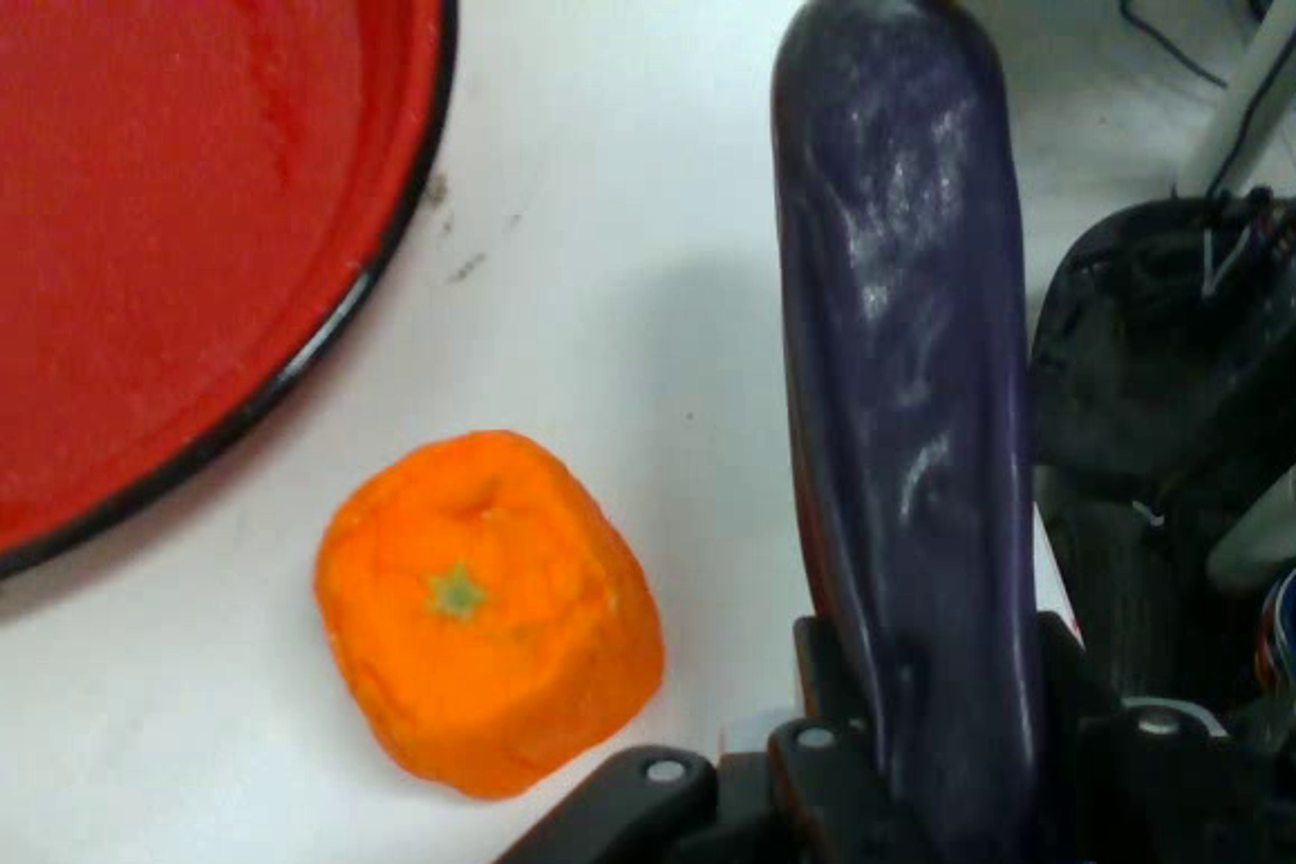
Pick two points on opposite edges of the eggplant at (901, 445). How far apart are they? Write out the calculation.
True size ≈ 3.0 cm
Opposite edges: (793, 452), (1025, 438)
Size in the image = √((1025 − 793)² + (452 − 438)²) = 232 px
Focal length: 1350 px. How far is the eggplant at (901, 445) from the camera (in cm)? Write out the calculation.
Distance from the camera = focal length × true size / size in the image = 1350 × 3.0 / 232 = 17.5 cm
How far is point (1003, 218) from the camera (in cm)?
17.7
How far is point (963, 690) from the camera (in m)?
0.17
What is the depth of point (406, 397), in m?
0.29
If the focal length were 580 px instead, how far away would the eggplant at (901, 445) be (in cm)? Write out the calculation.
Distance from the camera = focal length × true size / size in the image = 580 × 3.0 / 232 = 7.5 cm
